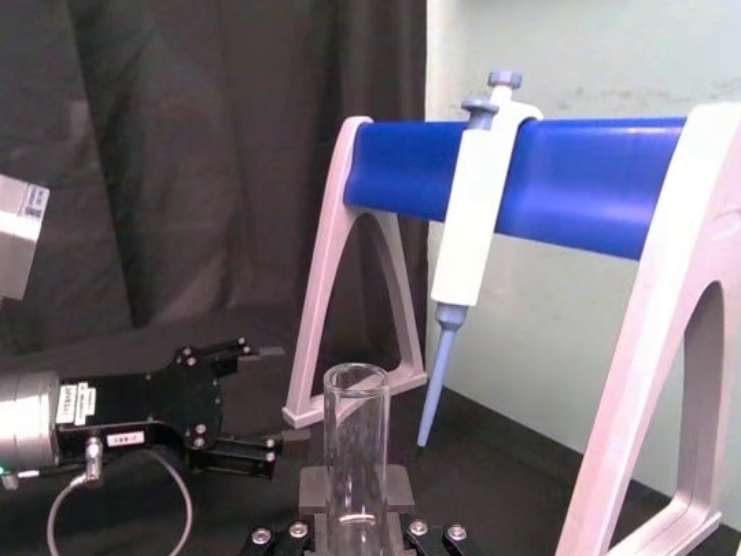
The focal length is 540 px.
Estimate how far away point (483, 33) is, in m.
0.758
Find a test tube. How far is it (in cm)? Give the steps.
Position in the image: (357, 389)
Opposite edges: (328, 479), (384, 478)
Span in the image = √((384 - 328)² + (479 - 478)²) = 56 px
Actual span ≈ 1.5 cm
Distance = focal length · actual span / span in the image = 540 · 1.5 / 56 = 14.5 cm
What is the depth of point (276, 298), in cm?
87.0
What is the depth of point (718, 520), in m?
0.368
